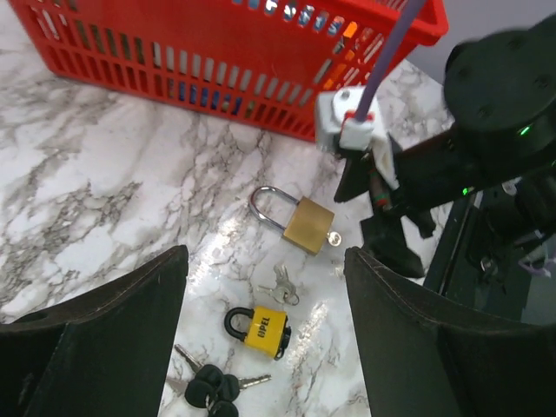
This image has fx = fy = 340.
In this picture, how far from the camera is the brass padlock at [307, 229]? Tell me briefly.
Around 43.5 cm.
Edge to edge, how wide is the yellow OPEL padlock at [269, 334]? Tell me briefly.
Close to 4.2 cm.
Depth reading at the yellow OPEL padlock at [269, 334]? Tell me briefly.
Around 35.3 cm.
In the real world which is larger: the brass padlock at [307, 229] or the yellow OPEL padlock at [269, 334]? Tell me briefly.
The brass padlock, in real size.
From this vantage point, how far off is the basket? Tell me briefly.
Looks like 37.8 cm.
